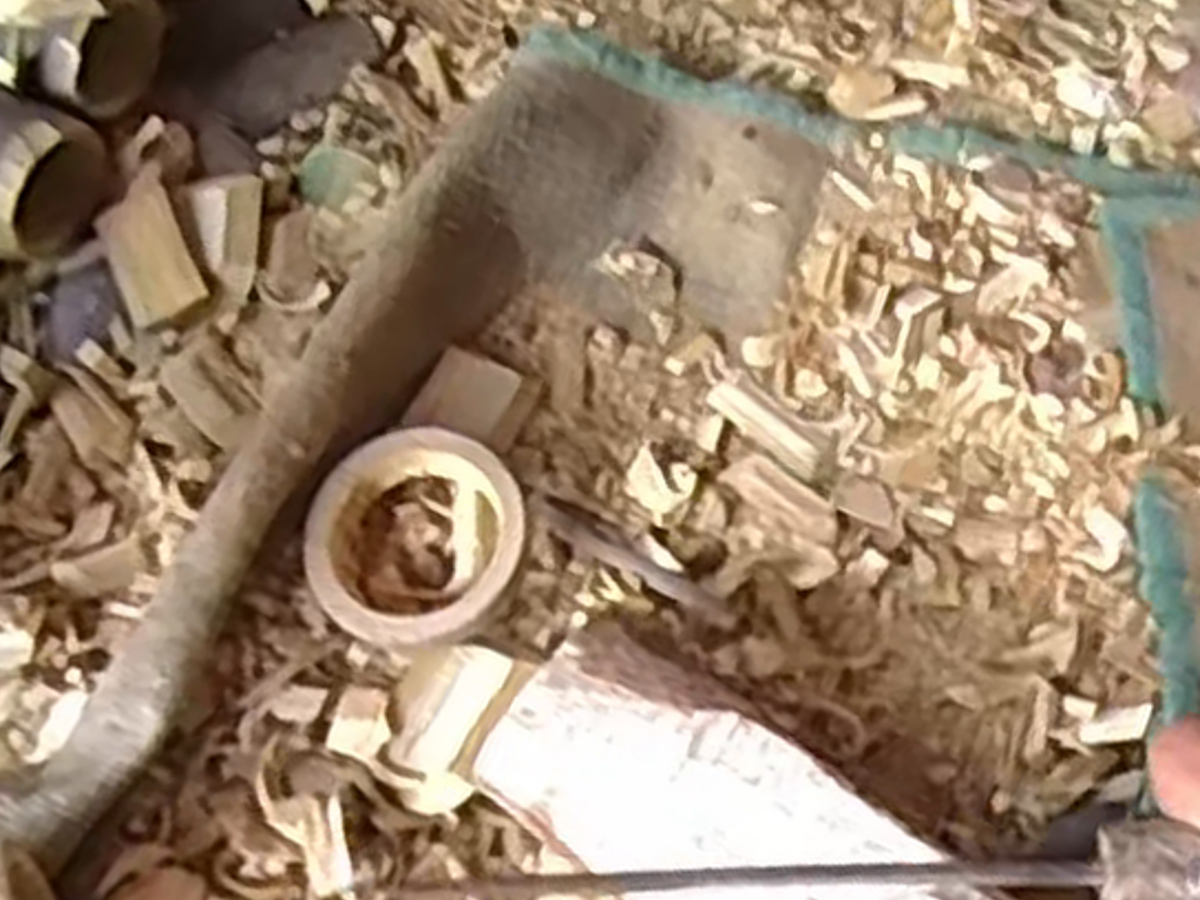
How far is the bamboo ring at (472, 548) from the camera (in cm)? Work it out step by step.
Opposite edges: (302, 535), (528, 535)
Actual span: about 7.7 cm
Span in the image = 528 - 302 = 226 px
Focal length: about 1600 px
Distance from the camera = focal length * actual span / span in the image = 1600 * 7.7 / 226 = 54.5 cm
